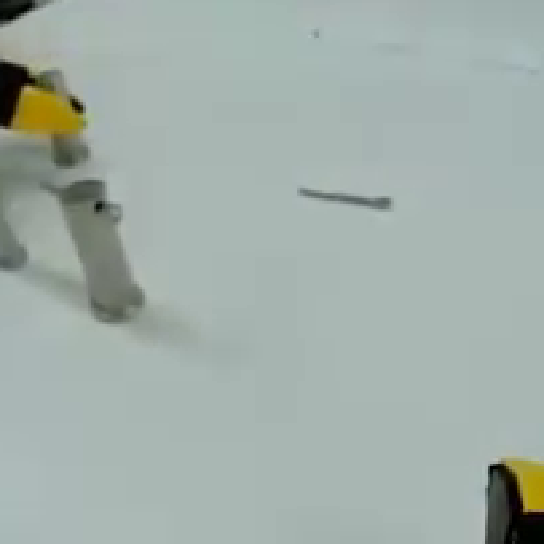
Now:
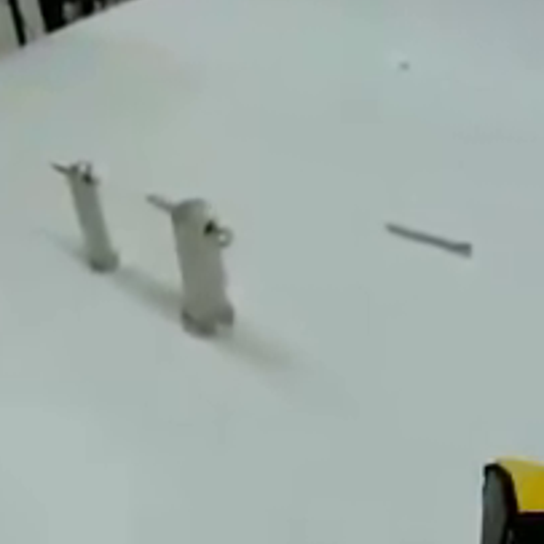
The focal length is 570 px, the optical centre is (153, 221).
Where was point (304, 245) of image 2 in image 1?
[214, 218]
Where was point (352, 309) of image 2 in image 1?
[267, 277]
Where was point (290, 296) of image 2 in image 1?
[201, 270]
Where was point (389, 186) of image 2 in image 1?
[303, 150]
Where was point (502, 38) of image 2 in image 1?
out of view
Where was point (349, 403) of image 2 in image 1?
[270, 374]
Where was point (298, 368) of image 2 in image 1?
[213, 343]
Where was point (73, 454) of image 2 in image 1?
out of view
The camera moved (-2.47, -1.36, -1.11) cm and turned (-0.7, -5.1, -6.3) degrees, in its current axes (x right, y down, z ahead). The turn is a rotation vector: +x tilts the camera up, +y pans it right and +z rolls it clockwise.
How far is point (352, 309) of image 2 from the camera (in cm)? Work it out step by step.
In image 1: (267, 277)
Lens distortion: too large to triangulate
Estimated depth ~ 26.4 cm
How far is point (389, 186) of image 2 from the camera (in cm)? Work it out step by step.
In image 1: (303, 150)
Lens distortion: too large to triangulate
Estimated depth ~ 34.4 cm
